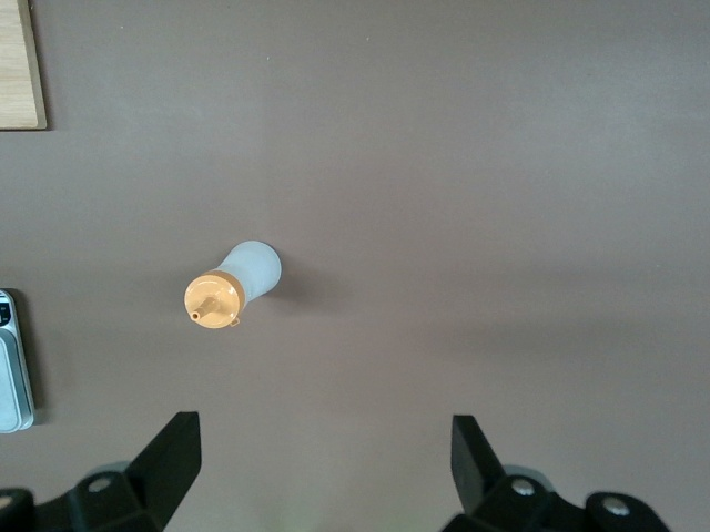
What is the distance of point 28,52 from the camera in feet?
1.63

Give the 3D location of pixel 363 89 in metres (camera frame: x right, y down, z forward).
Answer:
(0.007, -0.213, 0.509)

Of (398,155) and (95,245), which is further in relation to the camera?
(95,245)

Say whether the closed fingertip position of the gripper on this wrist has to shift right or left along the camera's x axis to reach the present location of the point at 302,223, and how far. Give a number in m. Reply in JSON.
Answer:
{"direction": "left", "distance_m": 0.059}

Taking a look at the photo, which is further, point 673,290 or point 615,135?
point 673,290

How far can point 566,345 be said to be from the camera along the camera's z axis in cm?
57.1

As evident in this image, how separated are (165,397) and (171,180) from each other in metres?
0.30

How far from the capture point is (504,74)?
50.1 cm

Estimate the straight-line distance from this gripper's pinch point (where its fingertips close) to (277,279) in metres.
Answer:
0.41

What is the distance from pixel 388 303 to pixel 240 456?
1.037 feet

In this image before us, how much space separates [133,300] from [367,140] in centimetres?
37.5

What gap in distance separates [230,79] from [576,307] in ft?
1.71

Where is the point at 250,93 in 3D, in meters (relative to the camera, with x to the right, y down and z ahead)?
(-0.129, -0.209, 0.513)

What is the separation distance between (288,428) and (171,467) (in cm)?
51.3

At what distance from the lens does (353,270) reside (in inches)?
21.91

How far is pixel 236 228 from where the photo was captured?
1.801ft

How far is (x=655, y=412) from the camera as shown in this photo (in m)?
0.59

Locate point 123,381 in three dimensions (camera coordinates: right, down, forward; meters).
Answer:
(-0.330, 0.161, 0.600)

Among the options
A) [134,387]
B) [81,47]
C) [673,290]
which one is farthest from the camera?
[134,387]

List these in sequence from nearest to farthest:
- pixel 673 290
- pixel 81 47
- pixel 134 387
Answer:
pixel 81 47
pixel 673 290
pixel 134 387

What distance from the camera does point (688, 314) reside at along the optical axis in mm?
557

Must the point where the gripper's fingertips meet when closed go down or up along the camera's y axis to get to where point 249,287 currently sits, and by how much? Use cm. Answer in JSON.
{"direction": "up", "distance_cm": 4.0}

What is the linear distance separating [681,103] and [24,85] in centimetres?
77.6

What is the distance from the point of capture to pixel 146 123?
1.720 feet

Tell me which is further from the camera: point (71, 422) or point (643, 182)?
point (71, 422)

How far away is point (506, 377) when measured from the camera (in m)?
0.58

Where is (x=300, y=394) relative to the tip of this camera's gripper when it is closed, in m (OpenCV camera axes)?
(-0.069, 0.116, 0.433)
